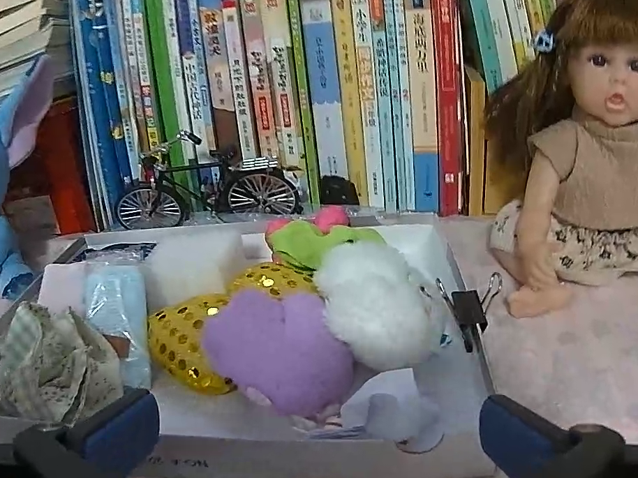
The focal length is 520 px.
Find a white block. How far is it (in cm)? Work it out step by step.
Pixel: (193, 262)
Opposite edges: (146, 277), (243, 252)
Size in pixels = √((243 − 146)² + (277 − 252)²) = 100 px
Actual size ≈ 6.7 cm
Depth = focal length × actual size / size in pixels = 520 × 6.7 / 100 = 34.8 cm
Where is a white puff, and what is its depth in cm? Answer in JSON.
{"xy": [380, 304], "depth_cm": 25.9}
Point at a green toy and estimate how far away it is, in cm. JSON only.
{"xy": [322, 245], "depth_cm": 31.8}
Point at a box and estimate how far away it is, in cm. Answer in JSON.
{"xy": [315, 458], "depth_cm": 21.0}
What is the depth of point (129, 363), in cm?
28.4
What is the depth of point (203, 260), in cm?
32.7
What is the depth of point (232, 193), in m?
0.469
